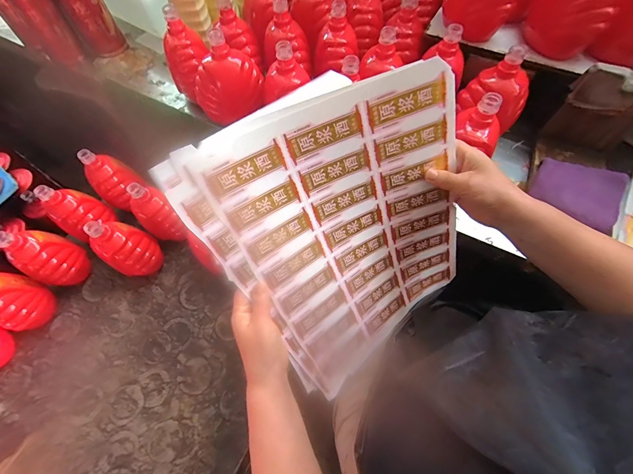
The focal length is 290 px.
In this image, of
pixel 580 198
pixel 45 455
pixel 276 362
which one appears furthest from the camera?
pixel 45 455

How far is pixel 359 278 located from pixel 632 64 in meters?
0.60

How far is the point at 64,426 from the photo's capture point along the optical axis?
54.6cm

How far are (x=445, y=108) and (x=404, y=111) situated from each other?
50 mm

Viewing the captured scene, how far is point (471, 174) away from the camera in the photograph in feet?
1.20

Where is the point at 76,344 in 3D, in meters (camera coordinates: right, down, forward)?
(-0.510, 0.228, 0.606)

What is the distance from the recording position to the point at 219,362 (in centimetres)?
58.0

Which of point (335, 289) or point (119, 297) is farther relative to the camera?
point (119, 297)

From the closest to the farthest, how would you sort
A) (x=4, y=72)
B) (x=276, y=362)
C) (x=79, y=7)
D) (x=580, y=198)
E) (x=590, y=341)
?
(x=590, y=341)
(x=276, y=362)
(x=580, y=198)
(x=79, y=7)
(x=4, y=72)

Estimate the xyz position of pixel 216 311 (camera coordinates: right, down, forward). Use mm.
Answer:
(-221, 164, 631)

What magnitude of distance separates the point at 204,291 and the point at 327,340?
33.6 centimetres

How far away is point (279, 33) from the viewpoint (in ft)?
1.85

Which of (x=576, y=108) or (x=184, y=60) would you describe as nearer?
(x=576, y=108)

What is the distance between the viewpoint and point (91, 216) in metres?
0.62

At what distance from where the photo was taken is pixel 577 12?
0.42 m

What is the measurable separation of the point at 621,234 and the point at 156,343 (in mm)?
884

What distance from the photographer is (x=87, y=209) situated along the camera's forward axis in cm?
61.7

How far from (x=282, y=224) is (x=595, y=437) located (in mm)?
325

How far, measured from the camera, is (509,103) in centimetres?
53.0

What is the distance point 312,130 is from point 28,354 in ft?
2.48

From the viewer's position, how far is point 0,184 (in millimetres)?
681

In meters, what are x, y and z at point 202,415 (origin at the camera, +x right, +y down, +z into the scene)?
(-0.220, 0.344, 0.550)

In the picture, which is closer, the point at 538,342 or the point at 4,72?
the point at 538,342
